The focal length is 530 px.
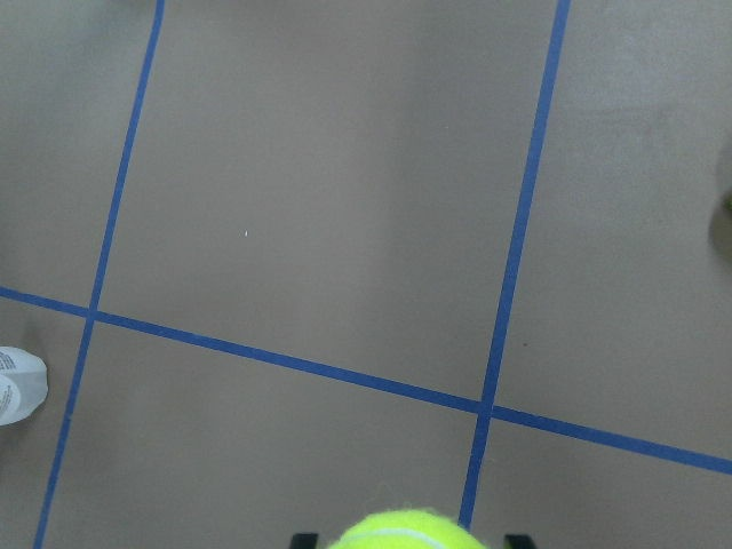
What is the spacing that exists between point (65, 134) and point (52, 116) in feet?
0.102

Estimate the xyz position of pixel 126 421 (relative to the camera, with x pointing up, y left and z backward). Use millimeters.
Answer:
(-143, 231, -507)

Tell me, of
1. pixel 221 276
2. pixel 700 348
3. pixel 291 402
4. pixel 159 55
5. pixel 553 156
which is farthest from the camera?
pixel 159 55

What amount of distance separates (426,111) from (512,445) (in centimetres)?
28.8

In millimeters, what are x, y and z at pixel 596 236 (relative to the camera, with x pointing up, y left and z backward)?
(29, -181, -414)

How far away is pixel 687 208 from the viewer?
39.9 cm

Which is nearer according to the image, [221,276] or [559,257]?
[559,257]

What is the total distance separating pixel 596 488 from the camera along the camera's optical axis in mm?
394

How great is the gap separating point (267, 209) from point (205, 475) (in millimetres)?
249

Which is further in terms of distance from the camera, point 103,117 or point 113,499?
point 103,117

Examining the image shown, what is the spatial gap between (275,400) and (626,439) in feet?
0.937

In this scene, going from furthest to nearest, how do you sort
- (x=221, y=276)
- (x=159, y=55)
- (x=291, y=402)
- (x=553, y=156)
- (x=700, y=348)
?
(x=159, y=55), (x=221, y=276), (x=291, y=402), (x=553, y=156), (x=700, y=348)

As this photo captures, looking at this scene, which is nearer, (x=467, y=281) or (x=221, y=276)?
(x=467, y=281)

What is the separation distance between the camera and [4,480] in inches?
21.16

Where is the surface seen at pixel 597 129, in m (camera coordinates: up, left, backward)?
(0.115, -0.186, -0.423)

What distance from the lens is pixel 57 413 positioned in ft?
1.738

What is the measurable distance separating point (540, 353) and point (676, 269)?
119 mm

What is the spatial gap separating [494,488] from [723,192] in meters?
0.284

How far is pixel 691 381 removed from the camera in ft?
1.264

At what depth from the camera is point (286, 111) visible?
50.0 centimetres

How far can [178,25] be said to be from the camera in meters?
0.545

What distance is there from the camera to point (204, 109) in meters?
0.525

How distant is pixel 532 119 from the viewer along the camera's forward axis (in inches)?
17.24
